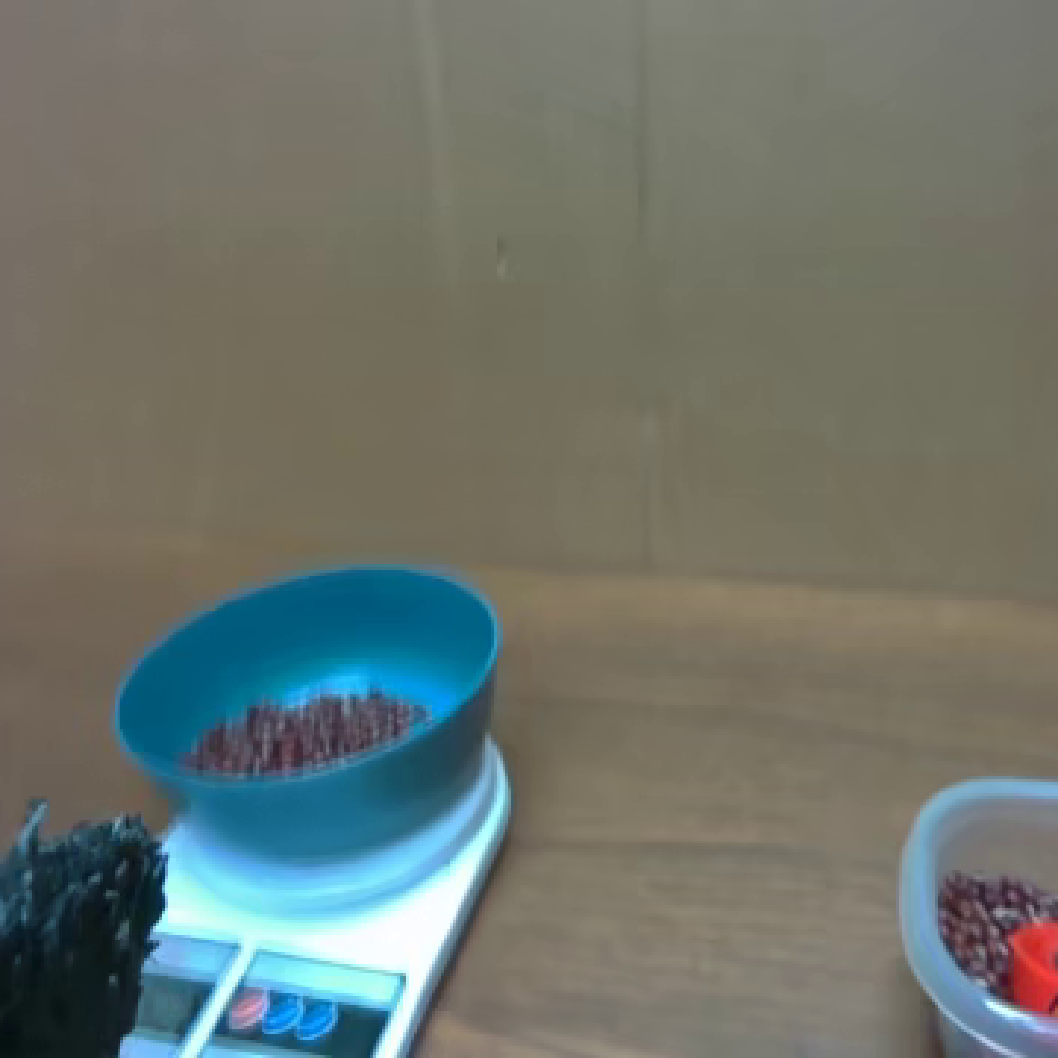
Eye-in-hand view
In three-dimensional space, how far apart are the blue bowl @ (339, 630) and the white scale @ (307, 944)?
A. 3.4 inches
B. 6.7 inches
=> B
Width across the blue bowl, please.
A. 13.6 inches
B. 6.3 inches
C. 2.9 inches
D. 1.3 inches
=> B
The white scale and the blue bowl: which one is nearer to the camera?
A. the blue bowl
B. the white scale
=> B
